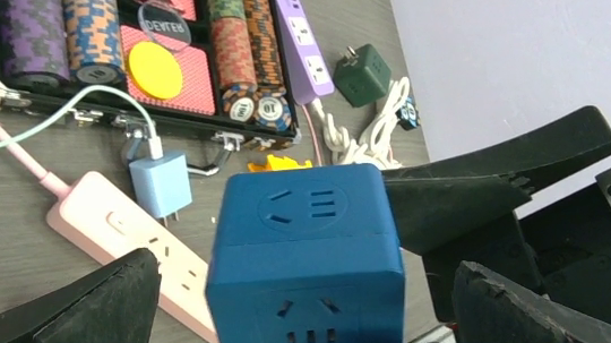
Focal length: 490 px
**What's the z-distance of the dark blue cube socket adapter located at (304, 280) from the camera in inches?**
around 5.6 in

